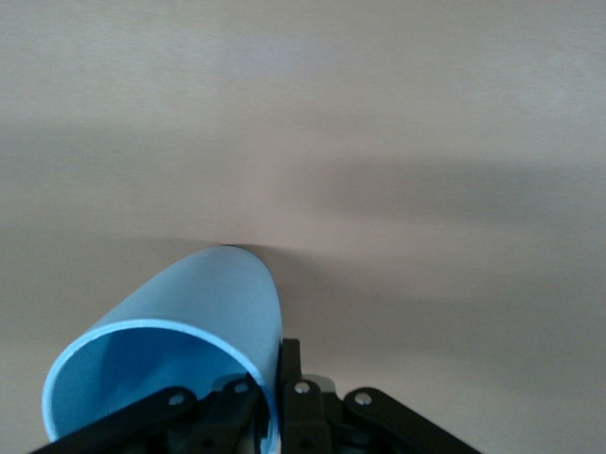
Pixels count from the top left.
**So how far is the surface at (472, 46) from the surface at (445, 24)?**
0.017 m.

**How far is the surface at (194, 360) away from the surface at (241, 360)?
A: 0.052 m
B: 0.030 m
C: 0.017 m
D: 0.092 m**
D

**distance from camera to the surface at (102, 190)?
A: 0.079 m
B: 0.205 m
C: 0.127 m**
B

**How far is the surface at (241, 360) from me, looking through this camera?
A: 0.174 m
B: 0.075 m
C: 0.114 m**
C

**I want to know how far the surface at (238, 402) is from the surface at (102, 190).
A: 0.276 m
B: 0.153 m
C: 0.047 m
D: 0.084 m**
B

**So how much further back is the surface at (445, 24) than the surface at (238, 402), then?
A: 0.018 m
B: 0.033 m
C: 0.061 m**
C

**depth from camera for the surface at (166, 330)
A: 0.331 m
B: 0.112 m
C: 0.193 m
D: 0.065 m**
C

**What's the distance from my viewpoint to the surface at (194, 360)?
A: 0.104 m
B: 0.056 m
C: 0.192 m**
C

